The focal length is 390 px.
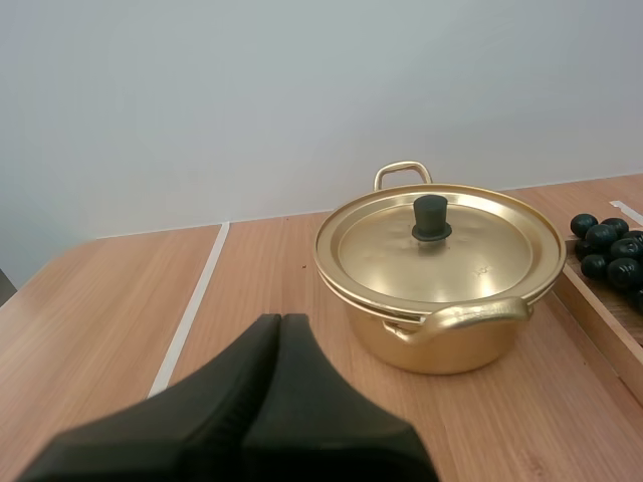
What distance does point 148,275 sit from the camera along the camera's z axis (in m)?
0.42

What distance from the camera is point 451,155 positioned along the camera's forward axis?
46.4 centimetres

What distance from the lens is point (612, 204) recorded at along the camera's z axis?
1.395ft

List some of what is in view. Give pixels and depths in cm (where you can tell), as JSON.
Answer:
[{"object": "golden pot", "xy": [441, 300]}, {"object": "black knob", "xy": [431, 217], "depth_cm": 26.5}]

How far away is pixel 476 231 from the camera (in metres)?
0.28

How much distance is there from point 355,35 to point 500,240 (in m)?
0.26

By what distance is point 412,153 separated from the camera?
0.46 m

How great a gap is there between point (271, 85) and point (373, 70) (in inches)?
4.31

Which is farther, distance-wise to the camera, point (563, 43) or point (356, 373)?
point (563, 43)

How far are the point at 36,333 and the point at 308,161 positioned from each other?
0.33m

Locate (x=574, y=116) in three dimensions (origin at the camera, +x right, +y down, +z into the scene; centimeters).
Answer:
(27.9, -14.0, 44.0)

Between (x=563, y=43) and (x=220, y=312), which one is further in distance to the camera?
(x=563, y=43)

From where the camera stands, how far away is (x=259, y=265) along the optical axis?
16.36 inches

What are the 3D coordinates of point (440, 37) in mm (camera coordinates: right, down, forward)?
(114, -207, 396)

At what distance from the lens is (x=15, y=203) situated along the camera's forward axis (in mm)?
492

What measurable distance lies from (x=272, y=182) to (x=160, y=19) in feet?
0.67

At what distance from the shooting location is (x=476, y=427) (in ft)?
0.76
